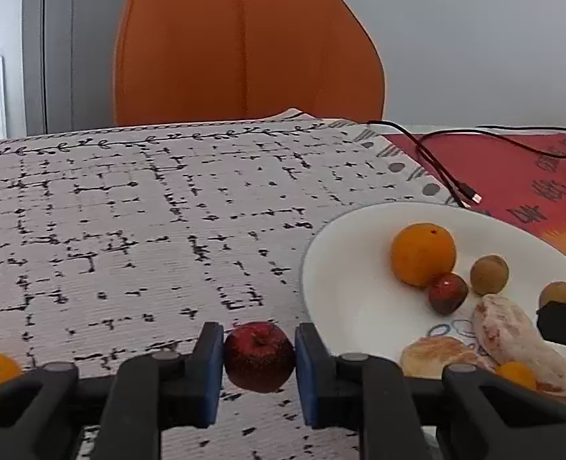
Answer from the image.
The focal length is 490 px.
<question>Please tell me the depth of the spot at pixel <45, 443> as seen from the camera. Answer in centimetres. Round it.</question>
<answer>about 7 cm</answer>
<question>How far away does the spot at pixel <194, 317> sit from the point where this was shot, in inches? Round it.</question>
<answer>about 10 in</answer>
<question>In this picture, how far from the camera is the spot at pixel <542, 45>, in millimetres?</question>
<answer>about 800 mm</answer>
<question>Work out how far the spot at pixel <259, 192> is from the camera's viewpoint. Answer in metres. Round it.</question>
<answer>about 0.38 m</answer>
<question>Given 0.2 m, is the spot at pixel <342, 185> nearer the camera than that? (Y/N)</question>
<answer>N</answer>
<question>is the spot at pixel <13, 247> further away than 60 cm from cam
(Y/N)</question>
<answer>N</answer>
